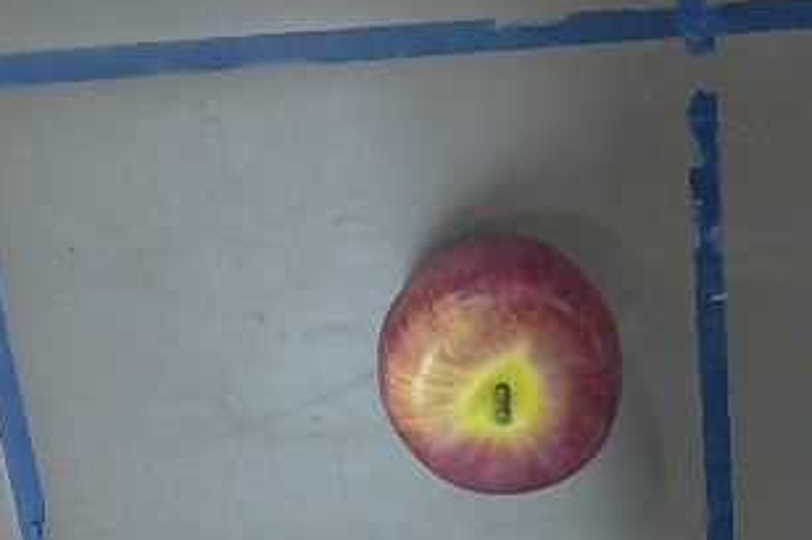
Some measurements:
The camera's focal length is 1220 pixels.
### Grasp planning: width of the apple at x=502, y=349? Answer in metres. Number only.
0.071

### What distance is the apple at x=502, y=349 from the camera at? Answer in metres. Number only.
0.350

